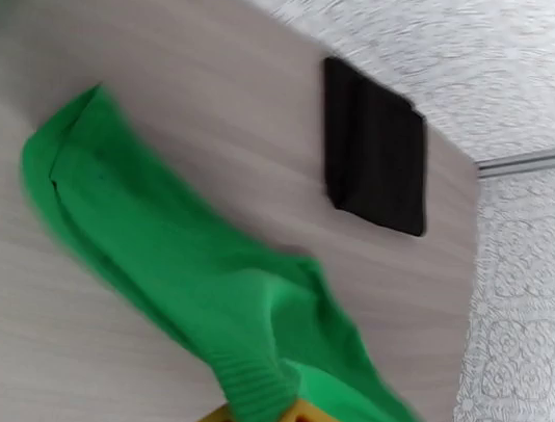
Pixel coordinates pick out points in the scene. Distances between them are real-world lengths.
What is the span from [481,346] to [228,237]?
0.669 meters

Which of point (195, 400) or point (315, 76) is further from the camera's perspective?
point (315, 76)

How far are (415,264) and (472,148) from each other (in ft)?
1.004

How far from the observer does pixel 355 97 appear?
0.601m

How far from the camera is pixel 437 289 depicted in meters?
0.745

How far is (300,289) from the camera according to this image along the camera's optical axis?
492 mm

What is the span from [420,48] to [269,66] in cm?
21.8

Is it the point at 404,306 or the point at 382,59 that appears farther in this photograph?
the point at 404,306

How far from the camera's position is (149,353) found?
384 mm

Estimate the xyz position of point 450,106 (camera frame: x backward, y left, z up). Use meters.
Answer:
(-0.692, -0.299, 0.178)

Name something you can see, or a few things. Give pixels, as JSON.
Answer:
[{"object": "green shirt", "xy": [175, 261]}]

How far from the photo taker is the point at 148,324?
38.7 centimetres

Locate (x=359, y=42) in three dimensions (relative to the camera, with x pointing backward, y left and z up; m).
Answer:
(-0.568, -0.116, 0.234)

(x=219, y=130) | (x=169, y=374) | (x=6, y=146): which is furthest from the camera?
(x=219, y=130)

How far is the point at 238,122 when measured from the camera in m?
0.486

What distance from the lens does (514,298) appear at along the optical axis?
82.8 centimetres

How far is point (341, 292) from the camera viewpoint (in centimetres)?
56.9

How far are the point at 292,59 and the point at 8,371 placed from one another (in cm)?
49.1
